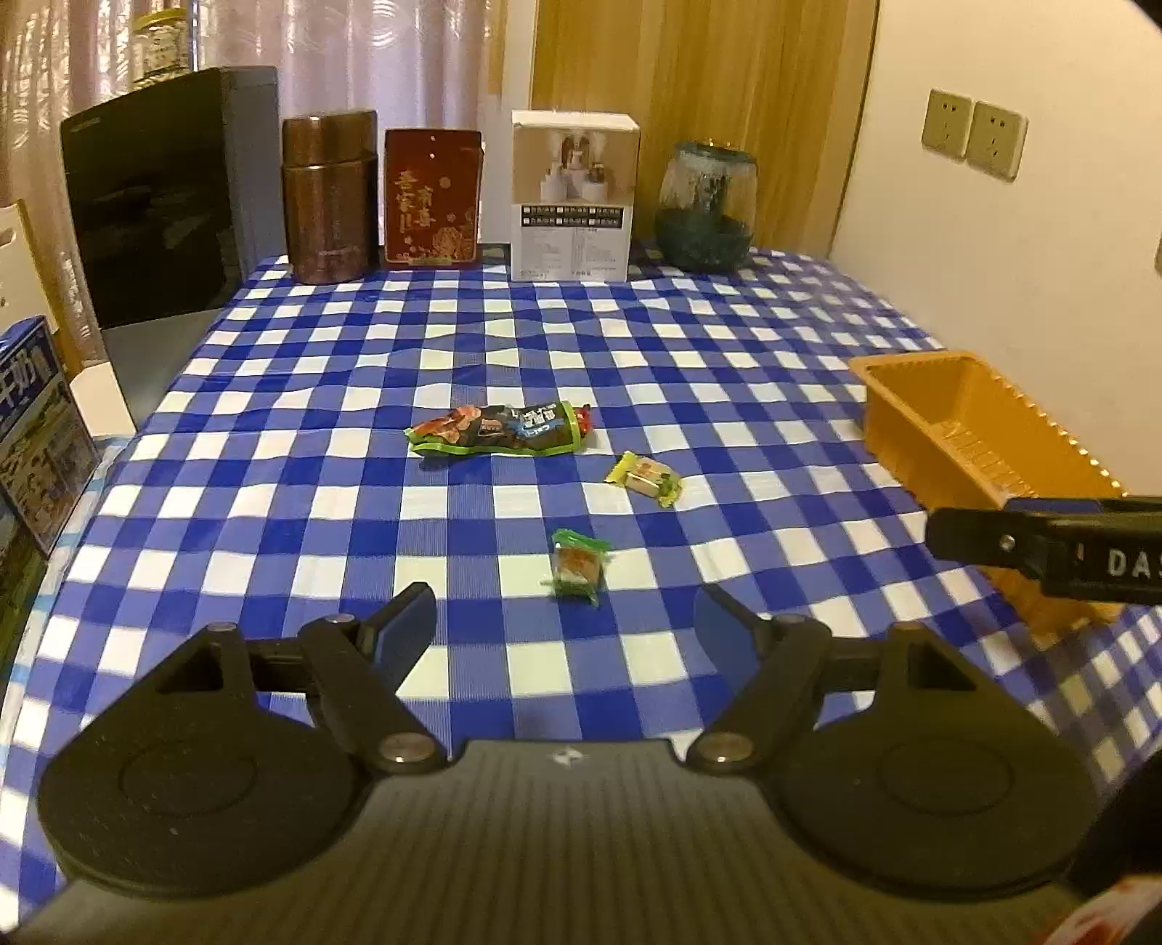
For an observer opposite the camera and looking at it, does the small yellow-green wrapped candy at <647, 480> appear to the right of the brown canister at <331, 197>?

no

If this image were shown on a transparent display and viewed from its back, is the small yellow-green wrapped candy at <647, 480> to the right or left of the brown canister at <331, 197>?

left

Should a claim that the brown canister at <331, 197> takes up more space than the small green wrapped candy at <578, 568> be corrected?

no

